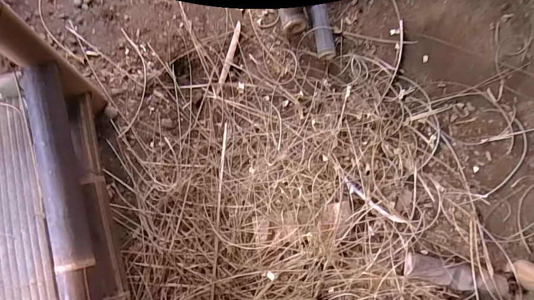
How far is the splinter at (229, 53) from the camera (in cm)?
110.9
